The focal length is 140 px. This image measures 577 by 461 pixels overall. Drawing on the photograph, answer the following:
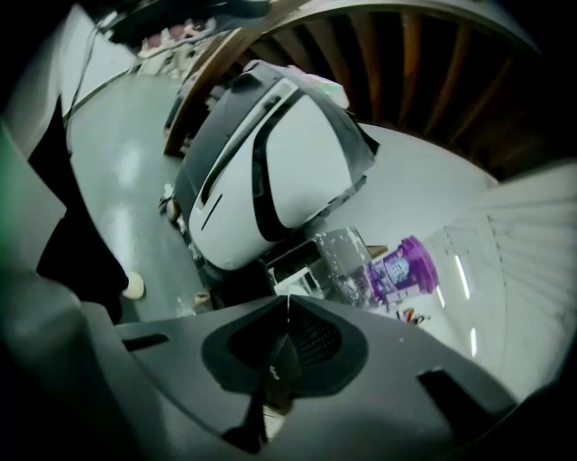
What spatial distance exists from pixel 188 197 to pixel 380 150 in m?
1.74

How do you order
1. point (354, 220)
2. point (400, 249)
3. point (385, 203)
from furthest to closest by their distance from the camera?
point (354, 220) → point (385, 203) → point (400, 249)

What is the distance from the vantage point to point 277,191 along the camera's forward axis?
41.4cm

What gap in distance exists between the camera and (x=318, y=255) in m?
0.21

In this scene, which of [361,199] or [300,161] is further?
[361,199]

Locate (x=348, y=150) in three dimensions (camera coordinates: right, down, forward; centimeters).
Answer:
(16.8, -21.5, 33.0)

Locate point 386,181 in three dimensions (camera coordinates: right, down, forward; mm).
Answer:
(1031, -491, 1206)

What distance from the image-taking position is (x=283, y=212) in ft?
1.48

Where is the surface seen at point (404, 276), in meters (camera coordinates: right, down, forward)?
(0.277, 0.116, 0.256)

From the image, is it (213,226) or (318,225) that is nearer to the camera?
(213,226)

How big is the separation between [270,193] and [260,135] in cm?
18.5

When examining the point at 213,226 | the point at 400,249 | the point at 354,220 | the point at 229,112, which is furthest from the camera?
the point at 354,220

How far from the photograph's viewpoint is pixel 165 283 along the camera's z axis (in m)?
0.57

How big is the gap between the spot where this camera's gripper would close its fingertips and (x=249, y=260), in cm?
60.8

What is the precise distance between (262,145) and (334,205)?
100.0 cm

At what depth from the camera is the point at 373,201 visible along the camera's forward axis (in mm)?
1312

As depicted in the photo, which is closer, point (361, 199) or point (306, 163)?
point (306, 163)

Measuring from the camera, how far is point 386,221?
1268mm

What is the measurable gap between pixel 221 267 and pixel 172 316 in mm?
388

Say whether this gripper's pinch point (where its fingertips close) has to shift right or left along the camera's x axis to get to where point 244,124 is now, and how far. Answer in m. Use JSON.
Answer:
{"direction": "left", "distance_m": 0.136}

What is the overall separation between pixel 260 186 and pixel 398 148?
1561 mm

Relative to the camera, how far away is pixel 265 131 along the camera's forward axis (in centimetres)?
35.6

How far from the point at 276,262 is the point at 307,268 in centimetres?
6.4

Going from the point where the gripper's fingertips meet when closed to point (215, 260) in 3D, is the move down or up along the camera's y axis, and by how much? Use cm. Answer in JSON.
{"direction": "down", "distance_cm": 11.3}

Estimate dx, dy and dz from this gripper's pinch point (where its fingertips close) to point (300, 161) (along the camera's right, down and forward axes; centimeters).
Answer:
(4.3, -24.0, 25.3)

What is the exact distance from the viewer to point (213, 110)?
1.416 feet

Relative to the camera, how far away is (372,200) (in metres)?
1.32
